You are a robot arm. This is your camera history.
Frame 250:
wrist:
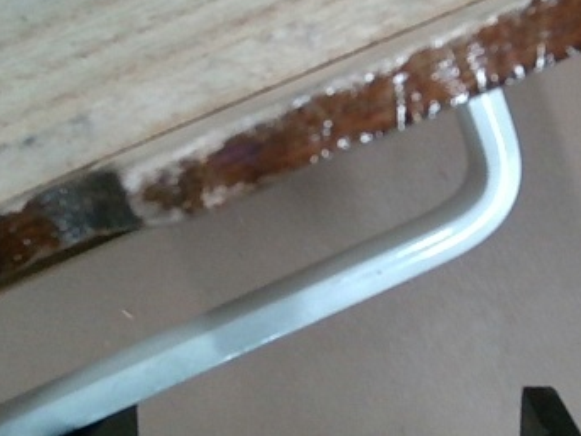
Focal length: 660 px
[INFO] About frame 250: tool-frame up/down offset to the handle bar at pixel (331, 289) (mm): 41 up
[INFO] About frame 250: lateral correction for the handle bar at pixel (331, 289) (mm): 3 right
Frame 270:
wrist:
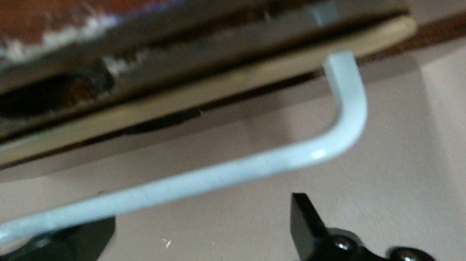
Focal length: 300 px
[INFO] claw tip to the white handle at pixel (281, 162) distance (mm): 86
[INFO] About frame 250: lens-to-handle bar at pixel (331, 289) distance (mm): 135
